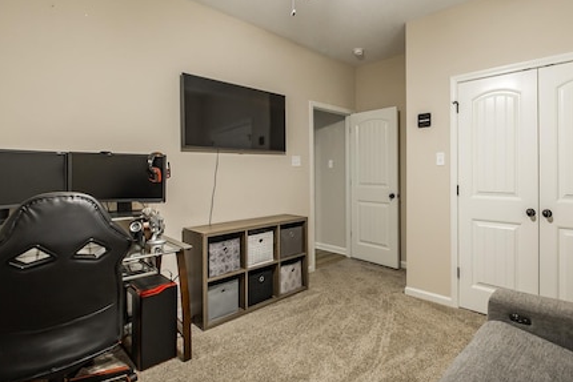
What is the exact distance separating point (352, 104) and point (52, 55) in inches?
124

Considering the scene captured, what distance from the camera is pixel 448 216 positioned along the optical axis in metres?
2.70

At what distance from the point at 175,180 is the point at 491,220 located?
2699mm

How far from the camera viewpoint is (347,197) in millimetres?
4437

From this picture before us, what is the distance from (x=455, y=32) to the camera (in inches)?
100

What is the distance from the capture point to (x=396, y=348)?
2154 mm

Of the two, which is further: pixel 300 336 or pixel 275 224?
pixel 275 224

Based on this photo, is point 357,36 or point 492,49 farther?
point 357,36

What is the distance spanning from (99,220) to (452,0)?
119 inches

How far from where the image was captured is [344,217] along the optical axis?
4562 millimetres

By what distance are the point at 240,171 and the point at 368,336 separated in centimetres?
191

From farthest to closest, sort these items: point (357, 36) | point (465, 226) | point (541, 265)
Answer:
1. point (357, 36)
2. point (465, 226)
3. point (541, 265)

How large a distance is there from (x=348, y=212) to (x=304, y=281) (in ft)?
4.74

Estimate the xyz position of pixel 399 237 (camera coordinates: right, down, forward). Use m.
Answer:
(1.47, 0.59, 3.87)

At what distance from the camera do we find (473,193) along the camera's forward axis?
253 centimetres

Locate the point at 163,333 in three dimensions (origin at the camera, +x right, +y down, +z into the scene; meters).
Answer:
(-0.75, 0.90, 2.26)

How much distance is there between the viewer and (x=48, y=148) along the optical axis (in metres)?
2.39

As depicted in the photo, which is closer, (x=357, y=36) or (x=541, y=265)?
(x=541, y=265)

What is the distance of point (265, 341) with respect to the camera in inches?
94.9

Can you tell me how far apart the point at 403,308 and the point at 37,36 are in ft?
11.0

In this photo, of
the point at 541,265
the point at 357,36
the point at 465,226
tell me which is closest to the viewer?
the point at 541,265

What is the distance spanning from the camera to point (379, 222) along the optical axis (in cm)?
404

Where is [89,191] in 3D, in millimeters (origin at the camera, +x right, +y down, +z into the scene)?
(-1238, -13, 2337)
